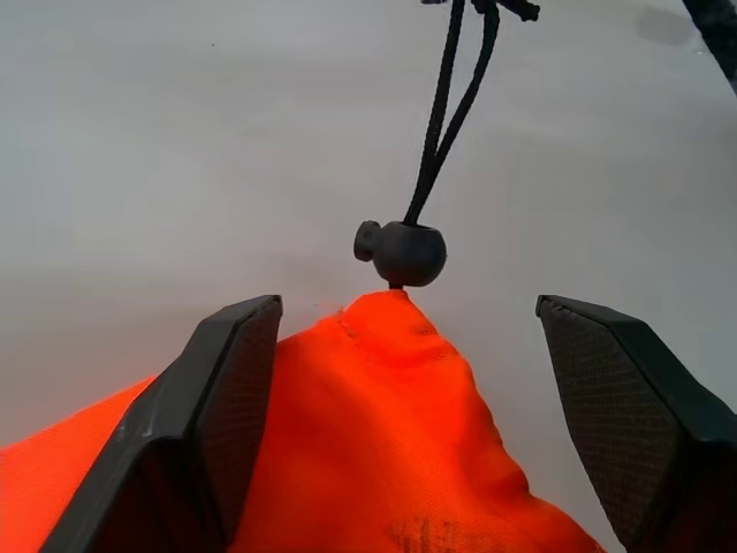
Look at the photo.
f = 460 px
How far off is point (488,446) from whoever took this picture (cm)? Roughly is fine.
Roughly 9 centimeters.
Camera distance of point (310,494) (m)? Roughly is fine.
Roughly 0.09 meters.
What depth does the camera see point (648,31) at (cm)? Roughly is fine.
Roughly 32 centimeters.
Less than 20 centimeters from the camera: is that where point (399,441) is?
Yes.
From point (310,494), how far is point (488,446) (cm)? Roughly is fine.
Roughly 4 centimeters.
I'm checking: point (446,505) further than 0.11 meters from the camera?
No.
